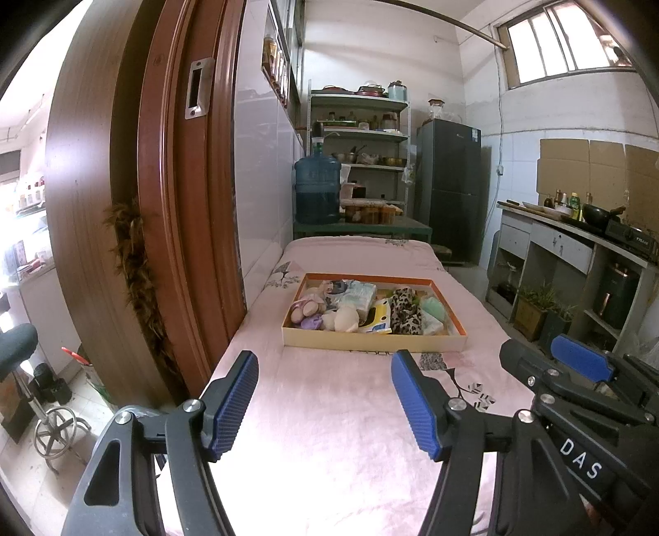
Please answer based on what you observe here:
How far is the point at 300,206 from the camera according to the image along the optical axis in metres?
1.405

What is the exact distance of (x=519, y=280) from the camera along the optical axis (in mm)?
1362

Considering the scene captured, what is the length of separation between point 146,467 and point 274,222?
813mm

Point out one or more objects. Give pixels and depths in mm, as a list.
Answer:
- pink sheet [329, 432]: 242 mm

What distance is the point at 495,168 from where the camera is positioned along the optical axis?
1949 millimetres

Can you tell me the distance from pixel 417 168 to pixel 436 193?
0.421 m

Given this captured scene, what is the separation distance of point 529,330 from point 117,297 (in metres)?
1.854

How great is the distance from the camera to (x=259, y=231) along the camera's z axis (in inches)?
23.06

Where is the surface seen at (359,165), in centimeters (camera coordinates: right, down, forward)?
(32.2, -120.2, 226.2)

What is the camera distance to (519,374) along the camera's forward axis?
0.346ft

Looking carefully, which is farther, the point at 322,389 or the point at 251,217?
the point at 251,217

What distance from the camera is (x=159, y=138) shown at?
25.7 centimetres

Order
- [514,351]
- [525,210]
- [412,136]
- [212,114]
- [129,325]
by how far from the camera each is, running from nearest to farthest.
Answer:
[514,351] < [212,114] < [129,325] < [525,210] < [412,136]

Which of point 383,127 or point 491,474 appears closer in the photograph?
point 491,474

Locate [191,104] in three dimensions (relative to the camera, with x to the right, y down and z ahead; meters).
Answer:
(-0.190, -0.258, 0.248)

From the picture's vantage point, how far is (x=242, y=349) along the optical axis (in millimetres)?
376

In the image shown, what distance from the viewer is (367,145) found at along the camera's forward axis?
91.68 inches

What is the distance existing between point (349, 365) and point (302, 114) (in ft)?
8.639
